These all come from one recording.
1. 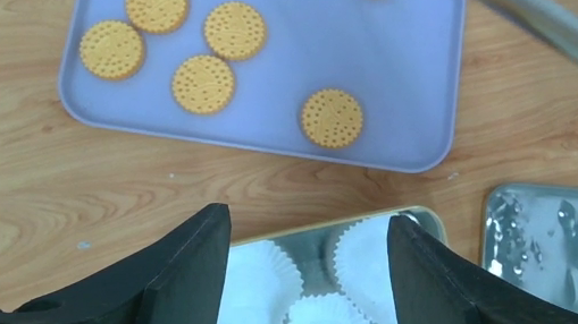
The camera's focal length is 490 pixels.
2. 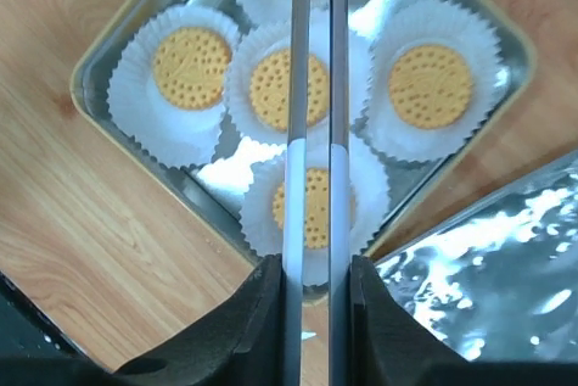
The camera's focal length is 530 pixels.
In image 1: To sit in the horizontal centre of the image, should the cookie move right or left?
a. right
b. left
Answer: a
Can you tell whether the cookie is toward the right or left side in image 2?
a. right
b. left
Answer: a
